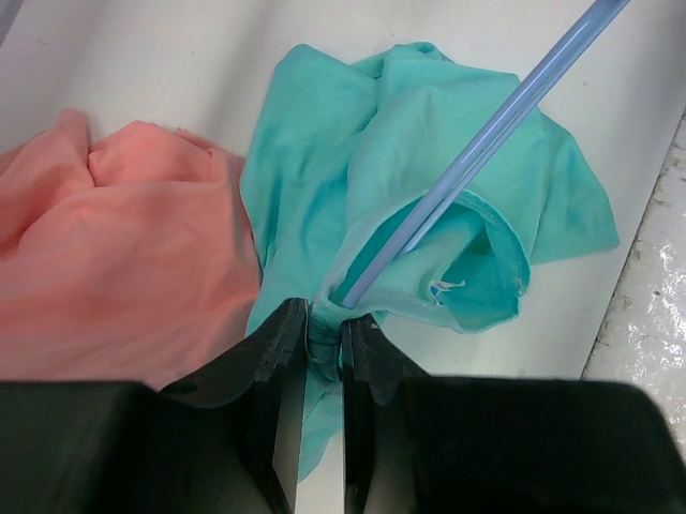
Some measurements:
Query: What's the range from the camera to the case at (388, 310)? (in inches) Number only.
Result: No case visible.
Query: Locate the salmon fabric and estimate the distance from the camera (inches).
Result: (118, 246), 15.7 inches
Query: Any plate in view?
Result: Nope.
